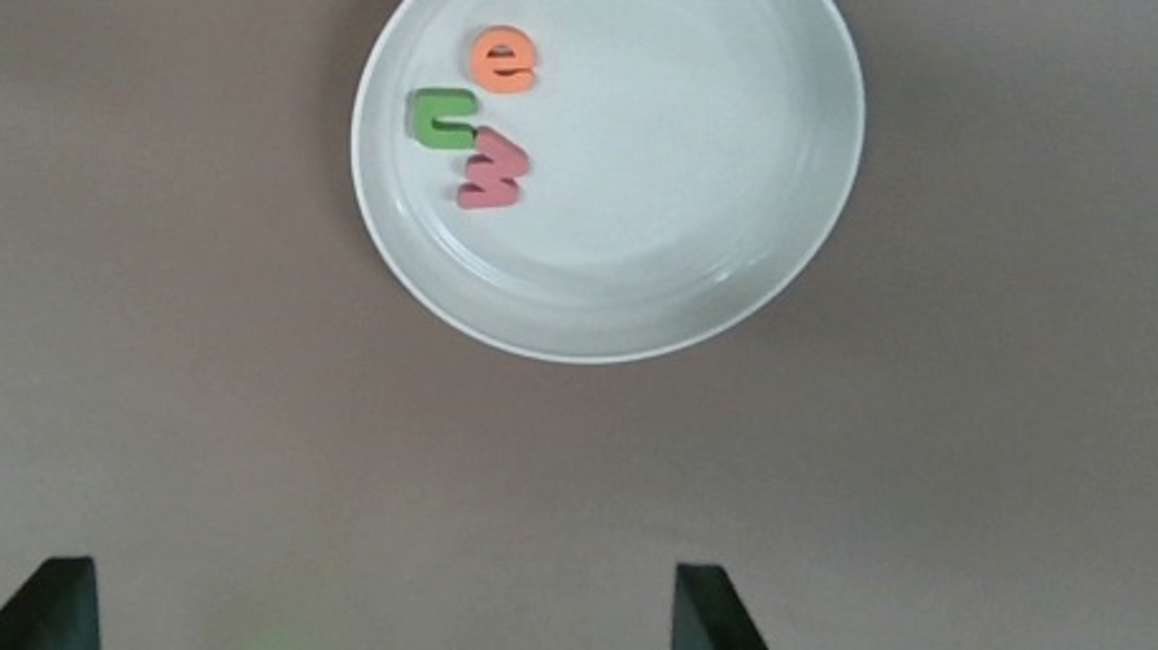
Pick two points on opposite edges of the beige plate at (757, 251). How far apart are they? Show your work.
Actual span: about 19.8 cm
Opposite edges: (350, 130), (863, 130)
Span in the image = 863 - 350 = 513 px
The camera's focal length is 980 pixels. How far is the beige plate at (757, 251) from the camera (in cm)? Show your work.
Depth = focal length * actual span / span in the image = 980 * 19.8 / 513 = 37.8 cm
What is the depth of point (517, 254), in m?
0.43
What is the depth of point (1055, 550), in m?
0.51
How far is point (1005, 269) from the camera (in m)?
0.43
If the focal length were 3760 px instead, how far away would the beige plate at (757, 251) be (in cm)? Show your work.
Depth = focal length * actual span / span in the image = 3760 * 19.8 / 513 = 145.1 cm
